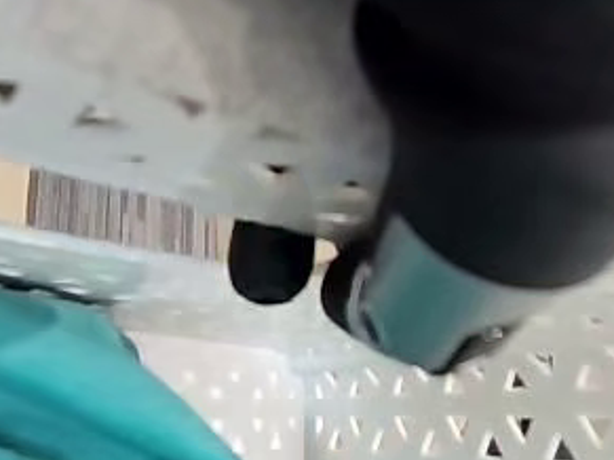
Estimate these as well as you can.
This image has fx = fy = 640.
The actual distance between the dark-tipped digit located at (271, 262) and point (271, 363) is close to 5.4 inches.
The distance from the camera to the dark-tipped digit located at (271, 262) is 4.5 inches.
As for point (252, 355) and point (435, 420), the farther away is point (252, 355).
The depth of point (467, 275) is 2.6 inches.
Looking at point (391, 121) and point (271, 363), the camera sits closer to point (391, 121).
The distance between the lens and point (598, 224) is 2.2 inches.
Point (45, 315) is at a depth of 6.6 inches.
